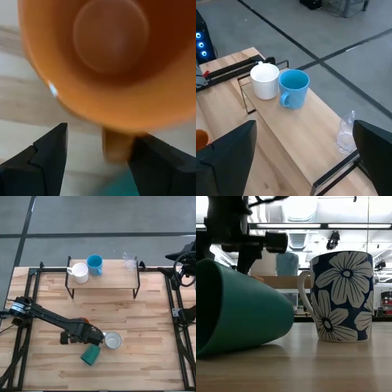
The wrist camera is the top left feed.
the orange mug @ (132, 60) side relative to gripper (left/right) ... right
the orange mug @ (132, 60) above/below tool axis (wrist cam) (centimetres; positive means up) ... 3.6
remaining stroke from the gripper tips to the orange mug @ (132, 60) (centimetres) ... 5.7
